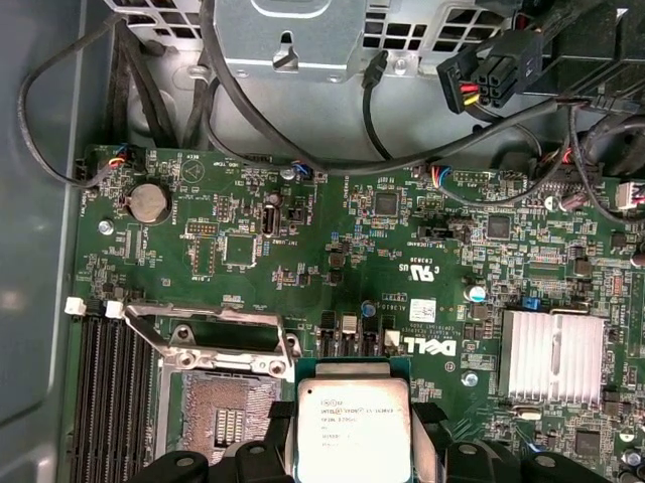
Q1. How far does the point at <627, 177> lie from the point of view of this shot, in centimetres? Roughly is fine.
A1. Approx. 20cm

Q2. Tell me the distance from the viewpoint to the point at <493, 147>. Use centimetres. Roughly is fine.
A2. Approx. 22cm

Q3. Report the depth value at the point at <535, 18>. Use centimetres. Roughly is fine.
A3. Approx. 12cm

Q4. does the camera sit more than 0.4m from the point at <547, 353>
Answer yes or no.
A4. No

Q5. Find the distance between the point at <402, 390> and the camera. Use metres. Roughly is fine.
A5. Approx. 0.14m

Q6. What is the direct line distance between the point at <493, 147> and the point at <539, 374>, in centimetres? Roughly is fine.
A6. Approx. 12cm

